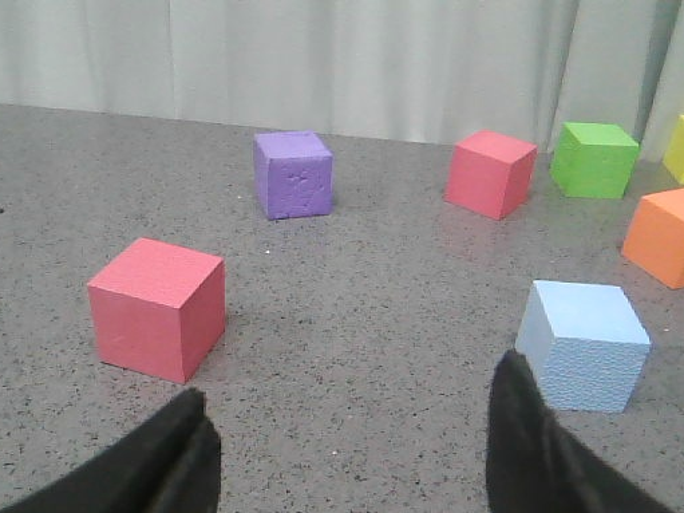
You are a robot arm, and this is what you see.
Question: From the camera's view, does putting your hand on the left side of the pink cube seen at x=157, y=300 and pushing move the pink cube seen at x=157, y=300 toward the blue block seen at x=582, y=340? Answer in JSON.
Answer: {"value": "yes"}

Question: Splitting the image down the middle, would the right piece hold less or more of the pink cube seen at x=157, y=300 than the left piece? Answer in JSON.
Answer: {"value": "less"}

